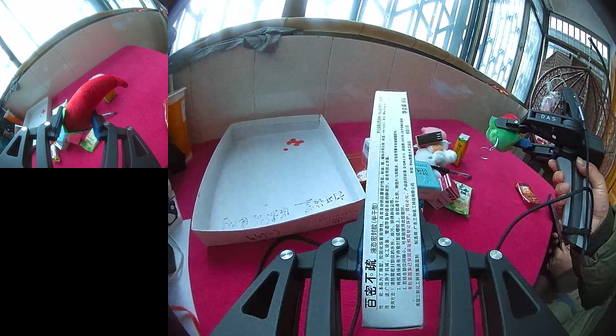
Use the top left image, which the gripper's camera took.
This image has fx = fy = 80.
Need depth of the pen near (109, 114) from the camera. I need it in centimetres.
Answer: Its depth is about 22.6 centimetres.
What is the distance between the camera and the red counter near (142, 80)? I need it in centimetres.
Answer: That's 24.1 centimetres.
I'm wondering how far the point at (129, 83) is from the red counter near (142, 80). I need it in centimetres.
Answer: I get 5.6 centimetres.
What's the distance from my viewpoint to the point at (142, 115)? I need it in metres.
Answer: 0.167 metres from the camera.
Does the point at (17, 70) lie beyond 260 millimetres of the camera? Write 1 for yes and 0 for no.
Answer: 1
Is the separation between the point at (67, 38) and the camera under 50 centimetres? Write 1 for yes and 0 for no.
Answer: 1
